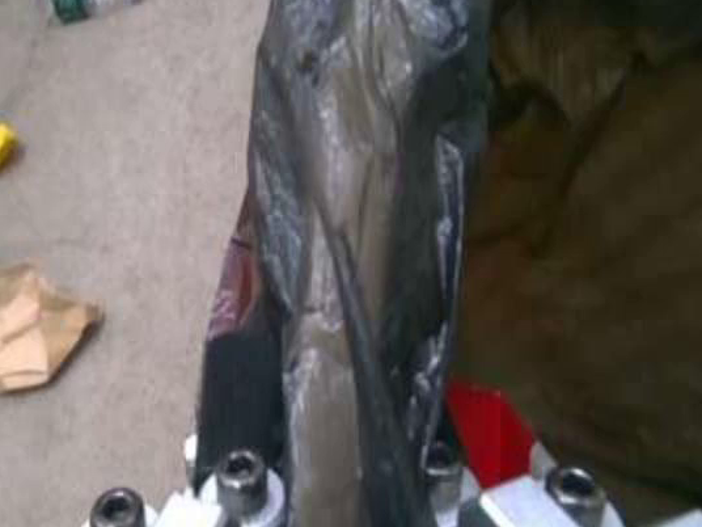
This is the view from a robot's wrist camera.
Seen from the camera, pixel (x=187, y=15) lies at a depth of 1.071 m.
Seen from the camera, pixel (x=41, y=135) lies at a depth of 0.893 m.
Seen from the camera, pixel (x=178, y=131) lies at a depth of 0.883 m.
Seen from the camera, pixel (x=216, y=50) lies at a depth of 1.004 m.
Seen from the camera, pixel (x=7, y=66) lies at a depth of 1.009 m.
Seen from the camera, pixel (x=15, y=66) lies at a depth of 1.009 m.
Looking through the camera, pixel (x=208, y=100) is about 0.921 m away.
